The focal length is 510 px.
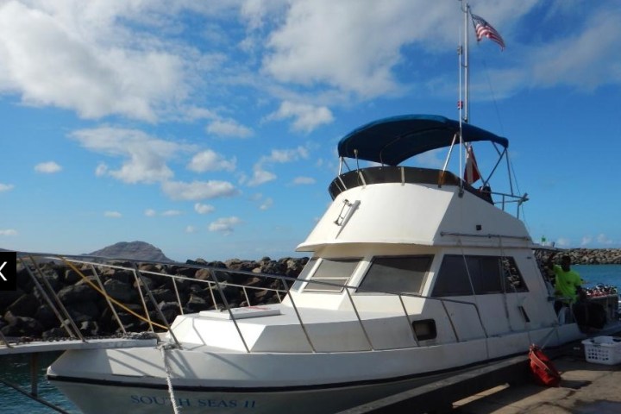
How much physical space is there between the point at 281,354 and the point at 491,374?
7.88ft

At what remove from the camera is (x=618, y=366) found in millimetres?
6836

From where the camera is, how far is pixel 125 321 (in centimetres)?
1470

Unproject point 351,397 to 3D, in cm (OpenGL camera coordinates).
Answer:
(42, -194, -524)

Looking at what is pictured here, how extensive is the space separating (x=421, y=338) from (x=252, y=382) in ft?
7.32

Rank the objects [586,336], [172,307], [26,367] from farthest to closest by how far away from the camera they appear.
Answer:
1. [172,307]
2. [26,367]
3. [586,336]

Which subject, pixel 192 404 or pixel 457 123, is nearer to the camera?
pixel 192 404

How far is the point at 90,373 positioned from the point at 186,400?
89 cm

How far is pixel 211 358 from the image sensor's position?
475 centimetres

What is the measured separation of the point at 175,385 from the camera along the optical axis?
15.2 ft

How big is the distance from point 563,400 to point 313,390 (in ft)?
8.85

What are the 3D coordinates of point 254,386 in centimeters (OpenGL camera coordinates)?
(-52, -167, -476)

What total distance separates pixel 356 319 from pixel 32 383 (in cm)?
319

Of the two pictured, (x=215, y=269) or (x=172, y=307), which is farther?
(x=172, y=307)

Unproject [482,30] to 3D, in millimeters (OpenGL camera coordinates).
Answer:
(3269, 3350, -9766)

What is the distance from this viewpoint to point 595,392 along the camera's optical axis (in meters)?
5.71

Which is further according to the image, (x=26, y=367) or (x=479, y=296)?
(x=26, y=367)

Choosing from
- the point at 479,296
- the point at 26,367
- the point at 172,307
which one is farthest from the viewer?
the point at 172,307

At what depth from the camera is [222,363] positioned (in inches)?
187

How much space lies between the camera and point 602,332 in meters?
8.68

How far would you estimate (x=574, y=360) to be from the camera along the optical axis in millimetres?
7180

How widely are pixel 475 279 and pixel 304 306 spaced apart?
7.67 ft

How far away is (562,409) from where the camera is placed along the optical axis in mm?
5148
